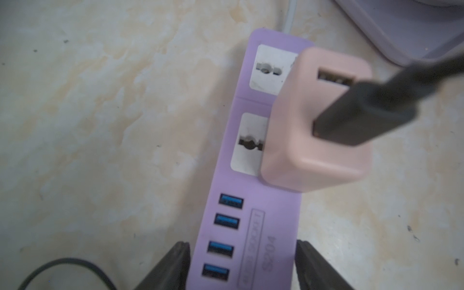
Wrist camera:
What translation, sideways and vertical only, points the jaws at the strip near (276,220)?
Answer: 0.020 meters to the right and 0.022 meters up
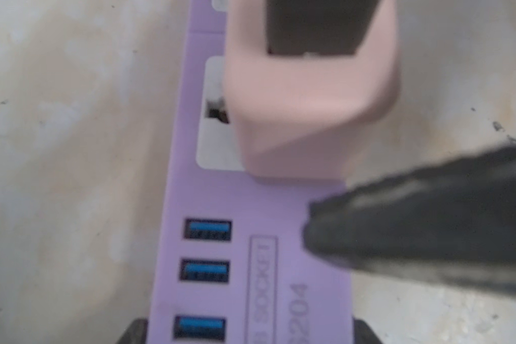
What translation, sideways and vertical only, points the jaws at the power strip near (265,287)?
Answer: 0.008 meters to the right and 0.024 meters up
